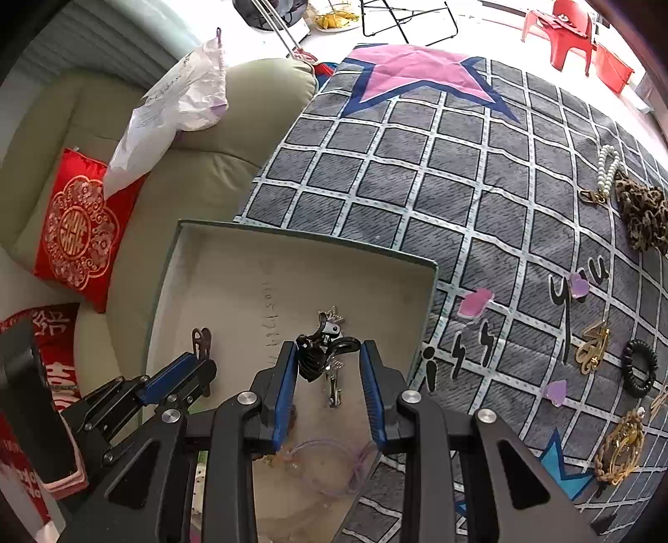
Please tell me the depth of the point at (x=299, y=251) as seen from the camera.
I'd estimate 166 millimetres.

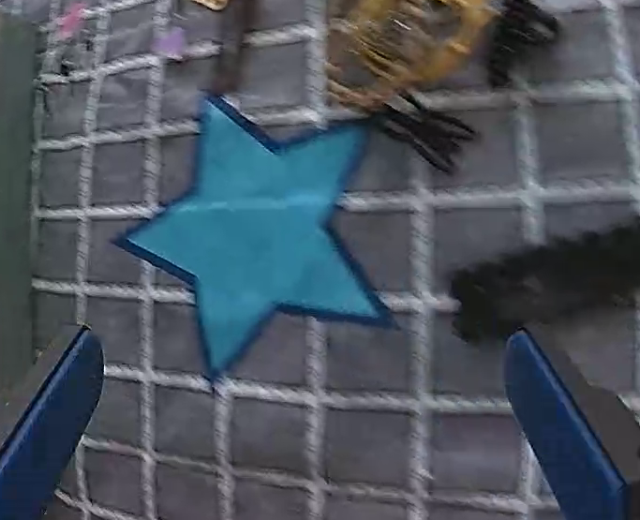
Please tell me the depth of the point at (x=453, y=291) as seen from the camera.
I'd estimate 214 millimetres.

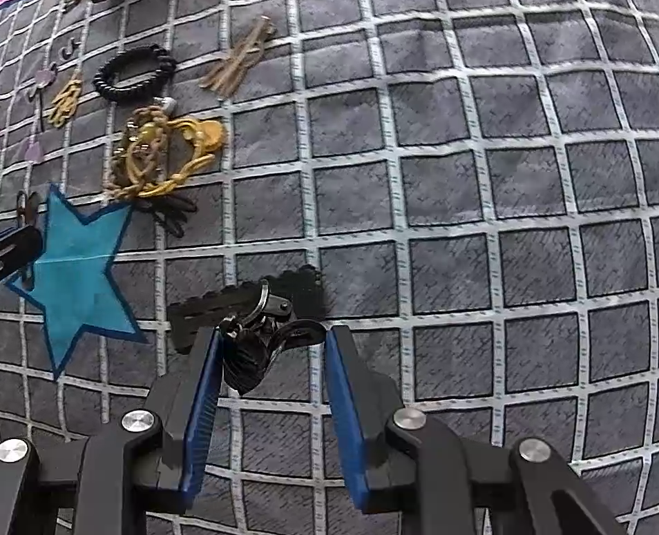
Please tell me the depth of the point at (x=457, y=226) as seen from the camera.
I'd estimate 190 millimetres.

